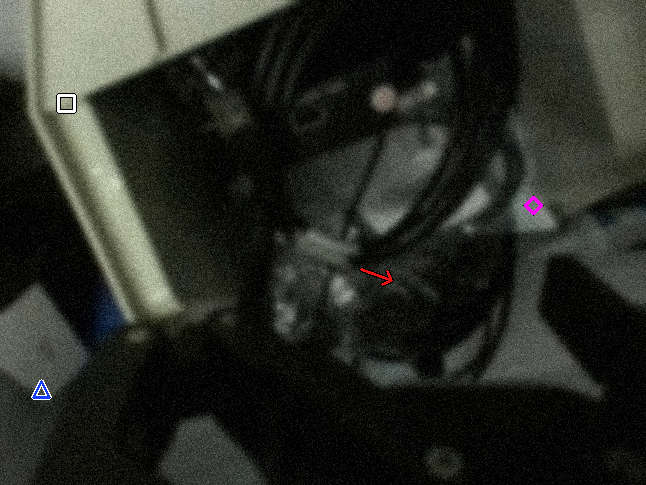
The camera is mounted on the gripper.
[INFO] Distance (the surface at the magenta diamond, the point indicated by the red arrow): 4.0 in
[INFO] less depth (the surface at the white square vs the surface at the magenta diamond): the surface at the white square
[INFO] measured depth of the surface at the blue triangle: 14.0 in
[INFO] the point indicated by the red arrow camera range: 13.3 in
